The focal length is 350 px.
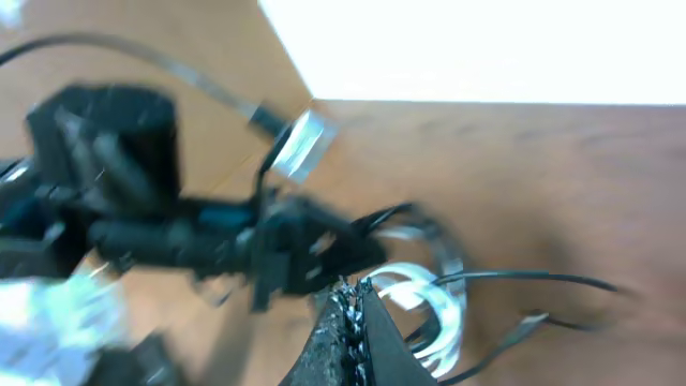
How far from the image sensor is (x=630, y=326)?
1.050 ft

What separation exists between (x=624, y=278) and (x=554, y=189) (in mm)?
143

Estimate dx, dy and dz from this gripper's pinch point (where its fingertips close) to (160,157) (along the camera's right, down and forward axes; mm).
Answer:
(-100, -54, 99)

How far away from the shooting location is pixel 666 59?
45.3 centimetres

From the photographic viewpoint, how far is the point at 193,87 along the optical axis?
88.5 cm

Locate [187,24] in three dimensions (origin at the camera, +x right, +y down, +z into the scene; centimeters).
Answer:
(-37.2, -40.8, 84.1)

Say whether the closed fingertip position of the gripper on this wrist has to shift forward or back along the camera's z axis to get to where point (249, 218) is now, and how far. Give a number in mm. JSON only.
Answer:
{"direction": "forward", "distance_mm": 142}

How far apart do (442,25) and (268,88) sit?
0.535 metres

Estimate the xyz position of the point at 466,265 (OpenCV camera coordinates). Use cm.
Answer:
(16.2, 9.5, 44.4)

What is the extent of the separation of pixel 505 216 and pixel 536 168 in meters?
0.093

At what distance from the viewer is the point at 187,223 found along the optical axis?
0.740 ft

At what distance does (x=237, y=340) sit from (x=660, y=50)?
2.359ft

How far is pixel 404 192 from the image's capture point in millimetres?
597

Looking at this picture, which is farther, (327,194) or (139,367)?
(327,194)

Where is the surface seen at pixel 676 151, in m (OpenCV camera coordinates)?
(0.406, -0.048, 0.415)

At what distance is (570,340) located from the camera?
0.335 meters

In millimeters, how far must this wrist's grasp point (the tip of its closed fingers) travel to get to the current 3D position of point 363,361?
33

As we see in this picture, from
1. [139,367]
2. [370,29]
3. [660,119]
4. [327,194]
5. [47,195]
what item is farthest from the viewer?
[370,29]

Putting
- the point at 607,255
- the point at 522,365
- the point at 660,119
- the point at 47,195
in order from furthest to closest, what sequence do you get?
the point at 660,119 → the point at 607,255 → the point at 522,365 → the point at 47,195

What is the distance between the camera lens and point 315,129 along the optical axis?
222 millimetres

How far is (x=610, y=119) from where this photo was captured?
494mm

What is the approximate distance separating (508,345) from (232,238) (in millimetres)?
304

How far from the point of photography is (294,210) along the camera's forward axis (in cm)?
23.1

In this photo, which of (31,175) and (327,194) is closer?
(31,175)

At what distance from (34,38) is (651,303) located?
1.060m

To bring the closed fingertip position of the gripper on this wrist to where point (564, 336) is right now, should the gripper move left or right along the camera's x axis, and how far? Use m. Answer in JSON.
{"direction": "right", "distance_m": 0.221}
